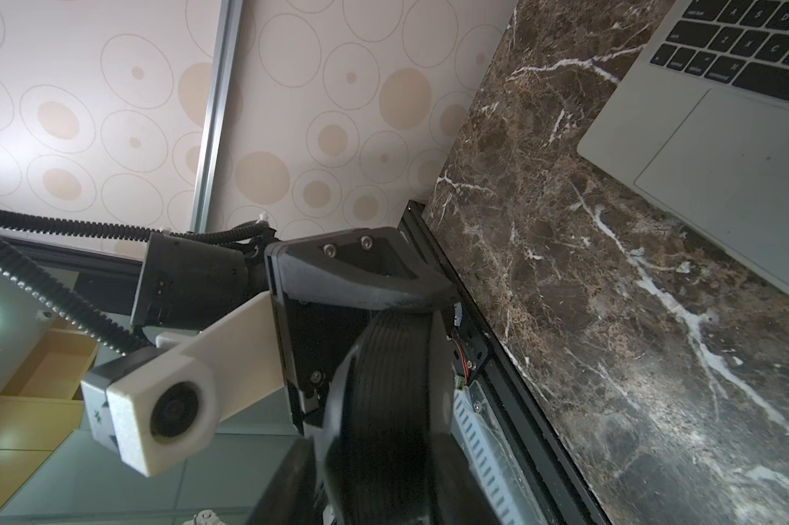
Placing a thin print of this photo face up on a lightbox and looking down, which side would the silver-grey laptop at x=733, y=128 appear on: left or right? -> right
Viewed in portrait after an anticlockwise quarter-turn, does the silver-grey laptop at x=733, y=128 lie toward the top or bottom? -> top
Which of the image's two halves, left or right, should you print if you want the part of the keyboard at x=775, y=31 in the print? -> right
